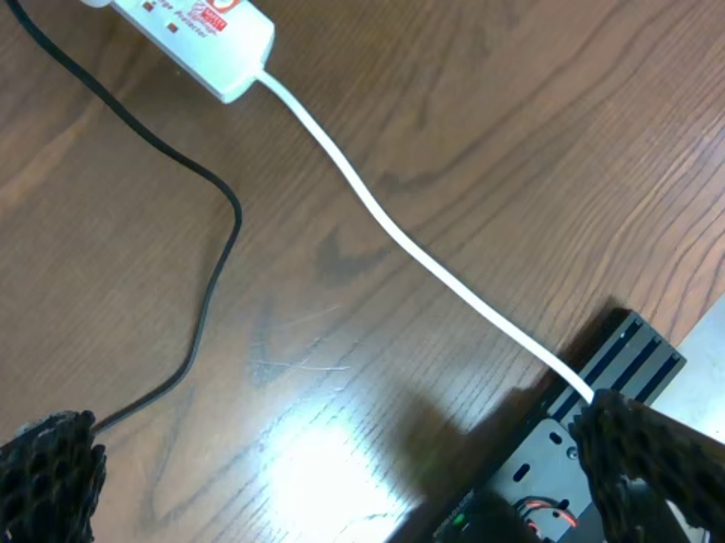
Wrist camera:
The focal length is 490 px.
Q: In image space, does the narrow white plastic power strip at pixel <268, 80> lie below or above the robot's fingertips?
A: above
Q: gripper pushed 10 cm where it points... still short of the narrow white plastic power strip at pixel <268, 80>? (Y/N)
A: Y
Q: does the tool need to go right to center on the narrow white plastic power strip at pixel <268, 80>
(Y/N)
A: N
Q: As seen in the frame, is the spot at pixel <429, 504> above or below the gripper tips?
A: below
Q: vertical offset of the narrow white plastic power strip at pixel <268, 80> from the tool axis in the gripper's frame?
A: up by 4.9 cm
